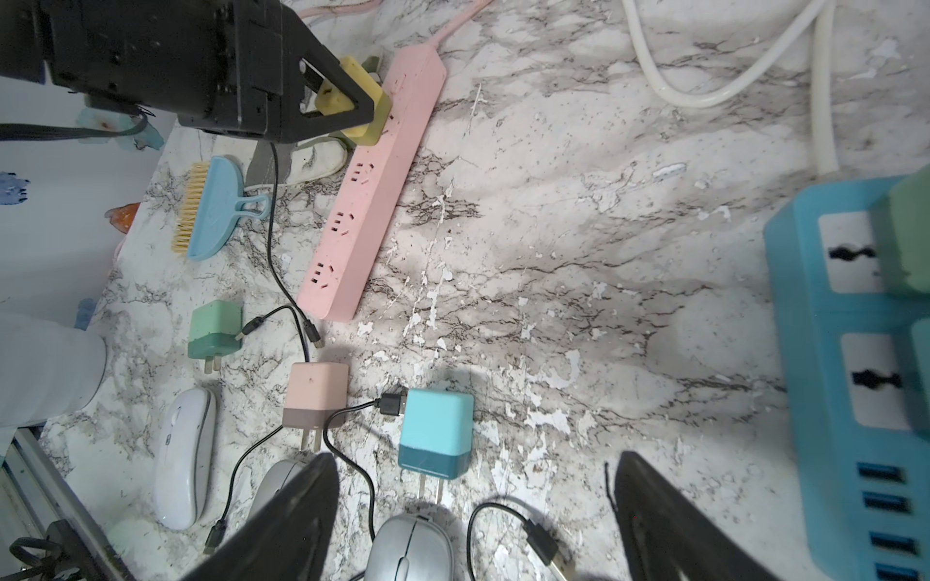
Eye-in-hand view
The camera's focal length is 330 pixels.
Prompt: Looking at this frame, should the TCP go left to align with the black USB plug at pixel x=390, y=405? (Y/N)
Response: Y

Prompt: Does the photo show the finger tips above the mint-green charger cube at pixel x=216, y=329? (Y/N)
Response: N.

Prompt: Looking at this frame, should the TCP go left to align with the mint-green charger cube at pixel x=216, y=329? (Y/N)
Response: Y

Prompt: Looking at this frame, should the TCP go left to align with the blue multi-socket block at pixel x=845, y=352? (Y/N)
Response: N

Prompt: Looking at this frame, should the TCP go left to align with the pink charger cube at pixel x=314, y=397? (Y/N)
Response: Y

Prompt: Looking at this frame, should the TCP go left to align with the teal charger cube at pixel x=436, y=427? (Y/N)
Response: Y

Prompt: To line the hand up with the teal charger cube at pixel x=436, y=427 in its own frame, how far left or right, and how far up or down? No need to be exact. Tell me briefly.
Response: Go 2cm to the left and 7cm down.

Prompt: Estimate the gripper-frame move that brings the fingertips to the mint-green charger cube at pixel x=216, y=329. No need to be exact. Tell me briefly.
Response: Move 24cm to the left, 8cm down and 19cm forward.

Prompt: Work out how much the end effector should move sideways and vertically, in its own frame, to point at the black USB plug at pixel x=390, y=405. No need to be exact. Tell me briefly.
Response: Shift 6cm to the left and 8cm down.

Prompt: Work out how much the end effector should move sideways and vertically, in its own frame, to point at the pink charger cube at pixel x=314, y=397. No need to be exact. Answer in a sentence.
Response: It's 11cm to the left and 8cm down in the gripper's frame.

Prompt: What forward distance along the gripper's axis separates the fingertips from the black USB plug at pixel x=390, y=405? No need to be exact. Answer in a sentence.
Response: The forward offset of the black USB plug at pixel x=390, y=405 from the gripper's fingertips along the gripper's axis is 11cm.

